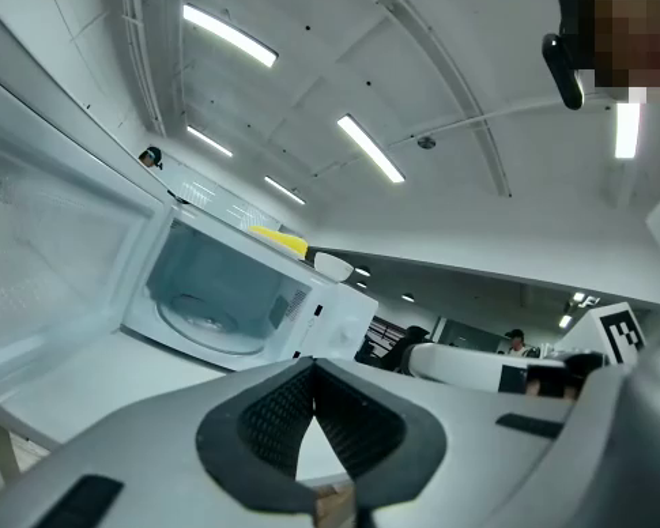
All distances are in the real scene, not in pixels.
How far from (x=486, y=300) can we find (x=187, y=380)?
485.7 centimetres

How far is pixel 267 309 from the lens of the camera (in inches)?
22.66

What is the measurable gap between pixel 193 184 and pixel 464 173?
582.3 cm

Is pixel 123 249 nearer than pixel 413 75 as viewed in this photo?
Yes

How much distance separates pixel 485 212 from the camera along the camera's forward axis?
8.708ft

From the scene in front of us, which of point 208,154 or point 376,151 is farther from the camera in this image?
point 208,154

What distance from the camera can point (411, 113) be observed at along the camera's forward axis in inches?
92.58

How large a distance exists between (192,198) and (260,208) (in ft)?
5.991

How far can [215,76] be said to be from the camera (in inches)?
103.47

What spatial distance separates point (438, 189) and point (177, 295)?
4.005 metres

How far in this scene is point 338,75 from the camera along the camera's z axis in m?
2.208

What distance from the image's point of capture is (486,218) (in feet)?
8.593

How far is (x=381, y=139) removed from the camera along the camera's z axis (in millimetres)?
3041

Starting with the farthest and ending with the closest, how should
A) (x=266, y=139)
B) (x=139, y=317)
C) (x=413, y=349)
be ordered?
(x=266, y=139), (x=139, y=317), (x=413, y=349)

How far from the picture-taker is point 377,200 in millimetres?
4359

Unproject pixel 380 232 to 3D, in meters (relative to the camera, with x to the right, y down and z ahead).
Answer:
(1.010, -0.634, 4.025)

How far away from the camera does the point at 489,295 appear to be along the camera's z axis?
3604 mm

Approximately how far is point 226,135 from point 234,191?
1.567 m

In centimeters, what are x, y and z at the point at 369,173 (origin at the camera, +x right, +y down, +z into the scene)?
(79.9, -178.5, 382.7)

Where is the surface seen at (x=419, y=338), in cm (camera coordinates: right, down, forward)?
(93.2, 77.0, 199.9)

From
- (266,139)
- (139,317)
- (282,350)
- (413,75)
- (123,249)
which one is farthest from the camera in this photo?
(266,139)

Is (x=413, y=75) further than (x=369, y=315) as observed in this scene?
Yes

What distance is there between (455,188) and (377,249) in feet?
5.840
